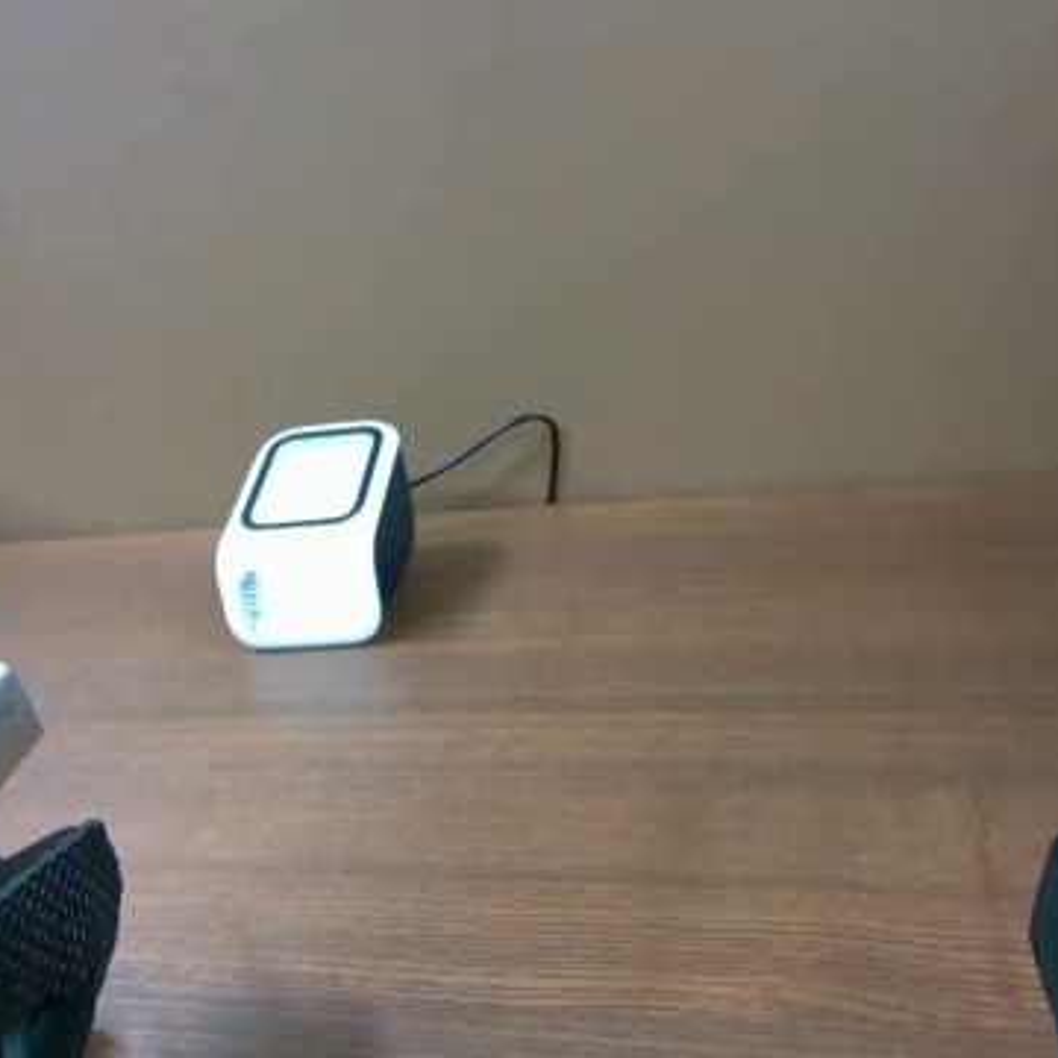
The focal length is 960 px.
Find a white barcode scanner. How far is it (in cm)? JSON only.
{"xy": [321, 530], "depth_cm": 50.4}
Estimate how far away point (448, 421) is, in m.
0.640
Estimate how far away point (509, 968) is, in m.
0.311
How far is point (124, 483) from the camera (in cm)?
70.3
